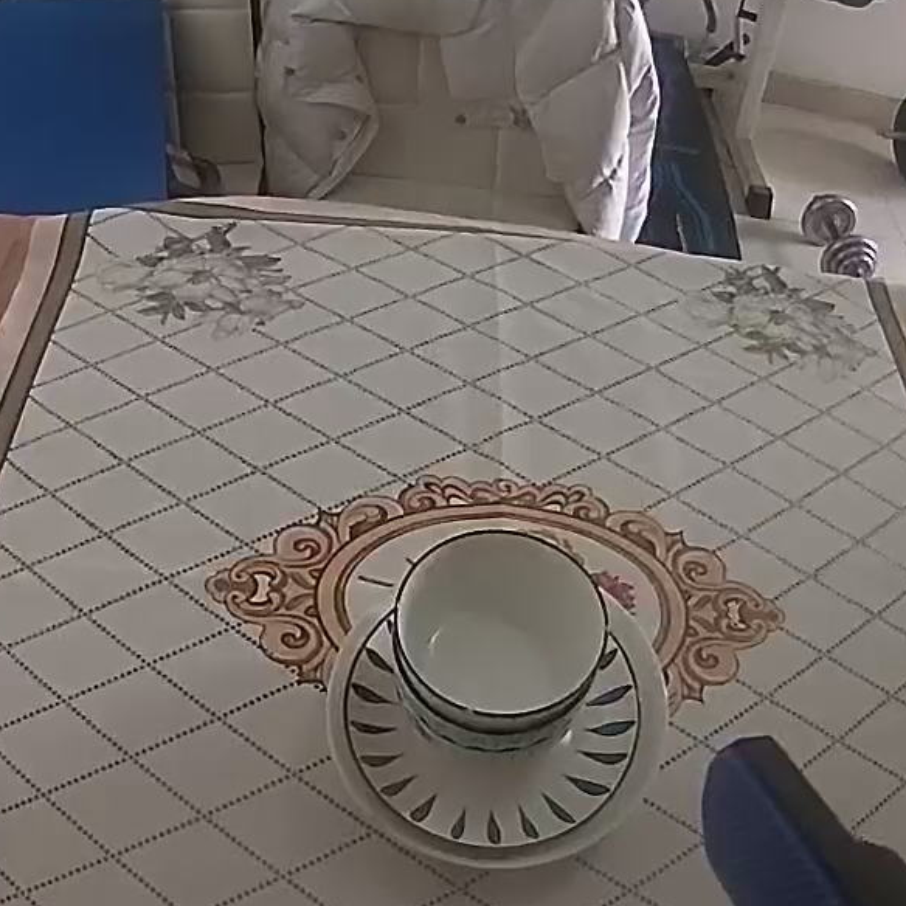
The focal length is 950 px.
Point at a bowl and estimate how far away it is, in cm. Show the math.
Pixel: (497, 635)
Opposite edges: (394, 639), (607, 639)
Apparent span = 607 - 394 = 213 px
Real span ≈ 11.5 cm
Distance from the camera = focal length * real span / apparent span = 950 * 11.5 / 213 = 51.3 cm
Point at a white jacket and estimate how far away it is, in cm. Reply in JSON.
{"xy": [531, 11], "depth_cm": 121.0}
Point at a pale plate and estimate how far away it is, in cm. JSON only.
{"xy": [446, 802], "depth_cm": 54.5}
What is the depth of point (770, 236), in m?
2.04
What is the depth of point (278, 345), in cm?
81.3
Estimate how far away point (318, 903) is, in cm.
53.1
